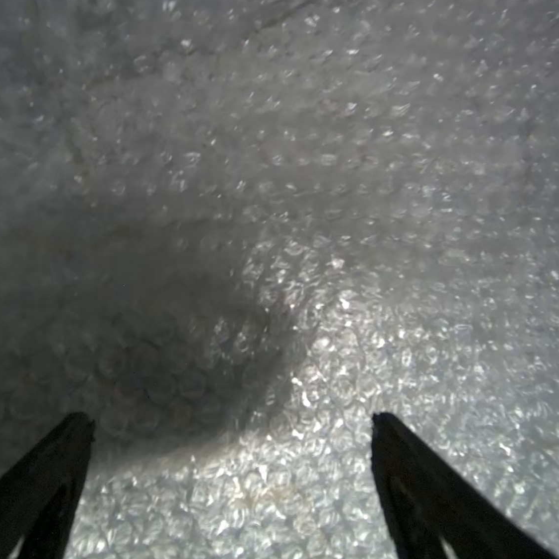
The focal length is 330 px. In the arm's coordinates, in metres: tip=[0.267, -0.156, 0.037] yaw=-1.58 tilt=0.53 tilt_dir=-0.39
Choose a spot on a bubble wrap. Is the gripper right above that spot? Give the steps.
Bubble wrap: pixel (232, 209)
Spot straight below the gripper: (218, 397)
Gap right in the image ≈ 0.005 m
Gap up in the image ≈ 0.065 m
Image right, in the arm's axes = (cos(yaw), sin(yaw)) = (cos(-1.58), sin(-1.58)) = (-0.009, -1.000)
Image up, in the arm's axes = (-sin(yaw), cos(yaw)) = (1.000, -0.009)
Move = gap right × image right + gap up × image up = 0.005 × (-0.009, -1.000) + 0.065 × (1.000, -0.009) = (0.065, -0.006) m
Target = tip + move = (0.267, -0.156) + (0.065, -0.006) = (0.332, -0.162) m
Length of the move = √(0.065² + (-0.006)²) = 0.065 m
Lined up (within 0.02 m)? 0.065 ≥ 0.02, so no
